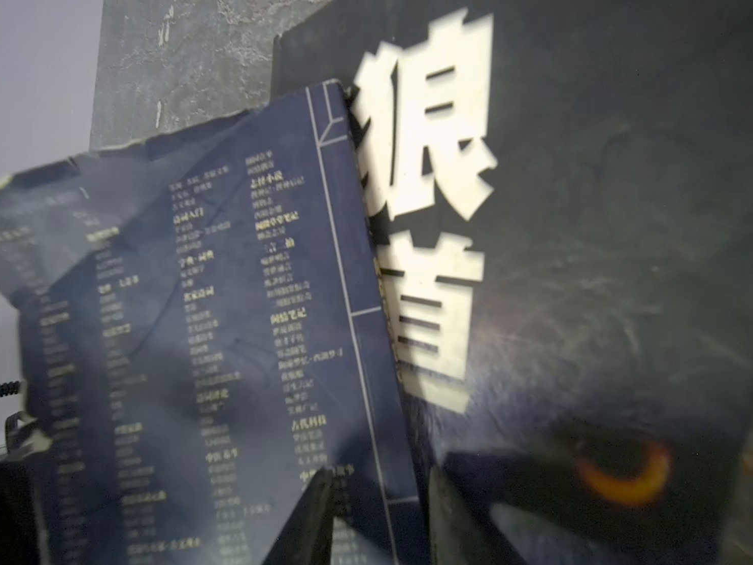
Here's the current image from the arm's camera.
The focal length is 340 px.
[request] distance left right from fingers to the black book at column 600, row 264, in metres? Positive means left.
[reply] -0.042
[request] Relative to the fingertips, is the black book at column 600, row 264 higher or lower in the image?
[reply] higher
